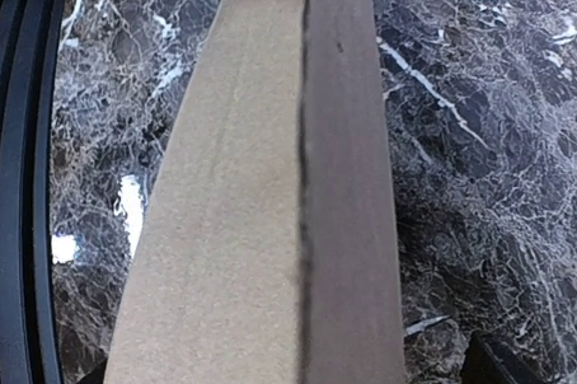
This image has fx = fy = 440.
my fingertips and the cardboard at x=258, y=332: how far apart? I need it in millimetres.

My estimate: 37 mm.

